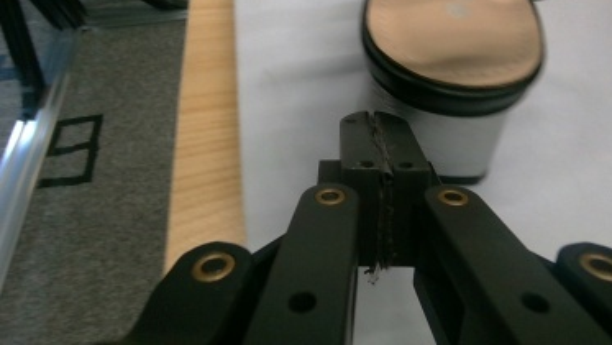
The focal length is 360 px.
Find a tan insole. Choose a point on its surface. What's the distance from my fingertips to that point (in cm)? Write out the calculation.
Where the fingertips would meet: pixel (379, 154), depth ≈ 11.2 cm
Tan insole: pixel (453, 22), depth ≈ 10.0 cm
Forward = object depth - fingertip depth = 10.0 - 11.2 = -1.2 cm
Right of the fingertips ≈ 2.0 cm
Down from the fingertips ≈ -3.8 cm
Straight-line distance = √(forward² + right² + down²) = √((-1.2)² + 2.0² + (-3.8)²) = 4.5 cm
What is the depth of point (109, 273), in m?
0.726
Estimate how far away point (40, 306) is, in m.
0.697
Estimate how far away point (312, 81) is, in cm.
15.5
